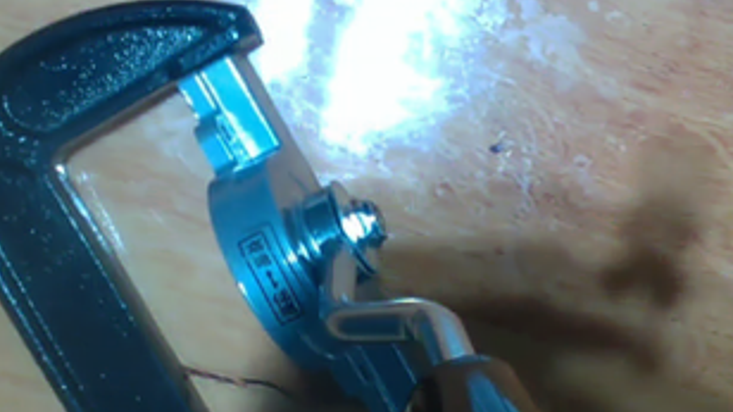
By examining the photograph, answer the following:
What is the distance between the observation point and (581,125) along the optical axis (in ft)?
1.41

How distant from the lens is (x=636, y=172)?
429 millimetres

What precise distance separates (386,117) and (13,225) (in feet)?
0.49

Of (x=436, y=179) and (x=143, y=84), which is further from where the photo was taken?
(x=436, y=179)

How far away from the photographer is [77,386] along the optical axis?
1.214 feet

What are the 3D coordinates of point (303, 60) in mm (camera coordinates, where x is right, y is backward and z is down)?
(-25, -426, -57)

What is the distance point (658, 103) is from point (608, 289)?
0.246 ft

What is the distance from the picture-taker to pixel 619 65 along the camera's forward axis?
427 mm

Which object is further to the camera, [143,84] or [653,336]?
[653,336]

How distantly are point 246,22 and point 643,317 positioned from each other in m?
0.19

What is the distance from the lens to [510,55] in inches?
16.79

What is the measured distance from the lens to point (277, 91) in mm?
426

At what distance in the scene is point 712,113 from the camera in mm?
428

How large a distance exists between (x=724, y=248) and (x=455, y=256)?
0.348 ft

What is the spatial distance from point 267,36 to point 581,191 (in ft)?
0.45

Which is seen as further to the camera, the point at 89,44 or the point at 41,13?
the point at 41,13

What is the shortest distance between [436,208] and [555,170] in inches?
1.93

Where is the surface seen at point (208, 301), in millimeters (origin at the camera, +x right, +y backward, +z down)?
(-64, -431, 38)

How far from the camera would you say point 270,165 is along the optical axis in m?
0.36

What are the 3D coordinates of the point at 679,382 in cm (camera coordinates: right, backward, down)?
(12.6, -43.4, 7.1)

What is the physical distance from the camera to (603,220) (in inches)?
16.94
